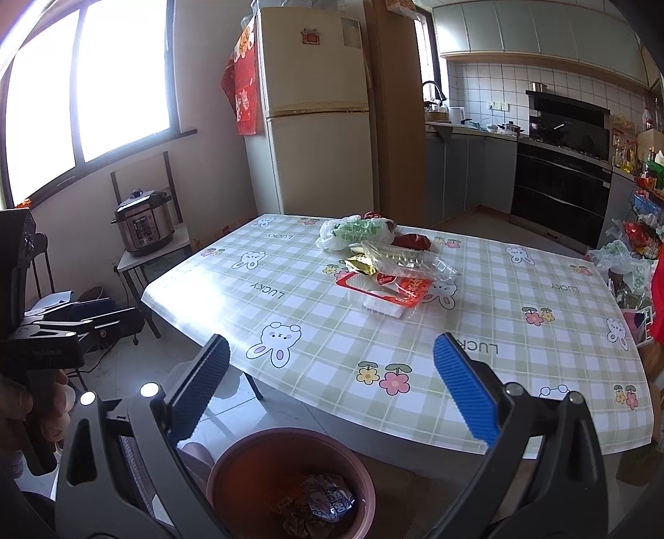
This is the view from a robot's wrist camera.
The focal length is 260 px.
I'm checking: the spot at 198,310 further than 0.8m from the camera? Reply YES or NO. NO
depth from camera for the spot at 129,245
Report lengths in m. 0.877m
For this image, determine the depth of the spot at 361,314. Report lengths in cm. 44.2cm
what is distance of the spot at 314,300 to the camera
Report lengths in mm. 491mm
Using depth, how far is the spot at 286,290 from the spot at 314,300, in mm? 73mm
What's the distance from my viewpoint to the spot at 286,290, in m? 0.527m
